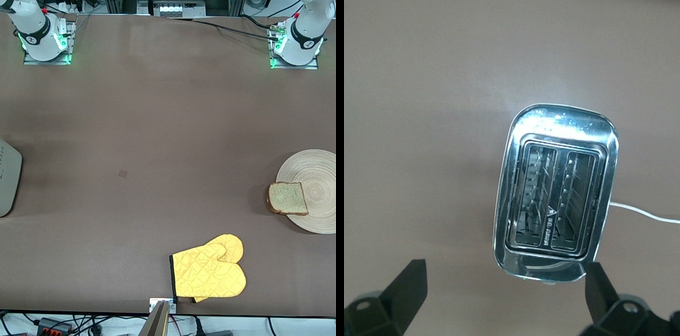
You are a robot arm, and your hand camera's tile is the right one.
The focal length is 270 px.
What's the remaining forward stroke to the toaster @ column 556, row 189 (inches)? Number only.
8.2
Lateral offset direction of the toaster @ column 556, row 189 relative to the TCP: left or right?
right
